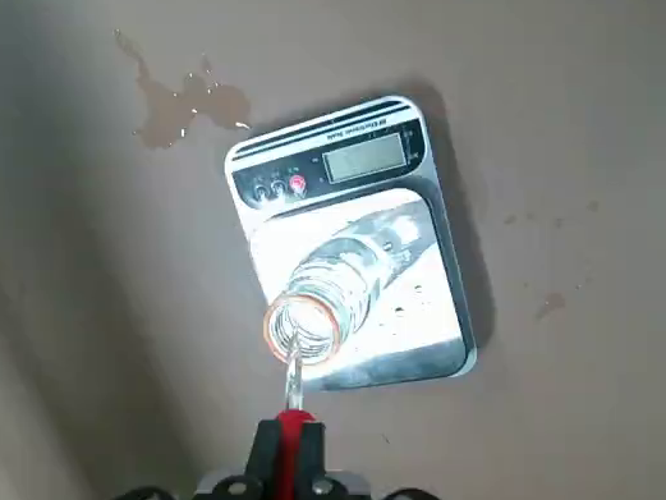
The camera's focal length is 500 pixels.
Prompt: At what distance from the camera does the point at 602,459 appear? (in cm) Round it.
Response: ~37 cm

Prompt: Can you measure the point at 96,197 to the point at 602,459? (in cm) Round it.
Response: ~46 cm

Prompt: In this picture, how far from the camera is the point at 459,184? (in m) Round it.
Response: ~0.34 m

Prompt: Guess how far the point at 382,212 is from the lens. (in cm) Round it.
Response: ~33 cm

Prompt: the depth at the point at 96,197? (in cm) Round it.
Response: ~43 cm

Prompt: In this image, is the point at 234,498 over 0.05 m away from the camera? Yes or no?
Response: Yes

